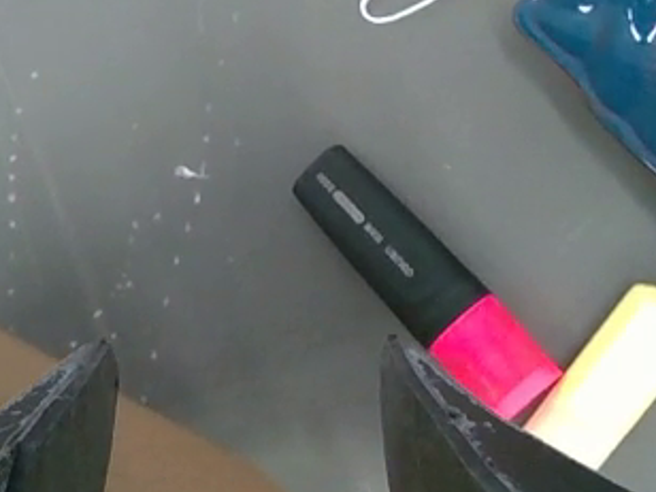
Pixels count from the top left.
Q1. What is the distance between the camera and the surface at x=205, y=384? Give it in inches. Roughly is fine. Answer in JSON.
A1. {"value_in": 12}

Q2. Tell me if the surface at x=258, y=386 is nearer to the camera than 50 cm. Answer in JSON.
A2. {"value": true}

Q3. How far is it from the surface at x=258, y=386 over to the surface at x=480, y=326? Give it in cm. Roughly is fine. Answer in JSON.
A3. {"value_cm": 8}

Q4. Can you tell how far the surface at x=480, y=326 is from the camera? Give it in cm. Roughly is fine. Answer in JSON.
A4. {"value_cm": 26}

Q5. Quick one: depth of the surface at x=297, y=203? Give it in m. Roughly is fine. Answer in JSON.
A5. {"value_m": 0.30}

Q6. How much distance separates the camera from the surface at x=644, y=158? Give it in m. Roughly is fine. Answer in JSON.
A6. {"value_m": 0.24}

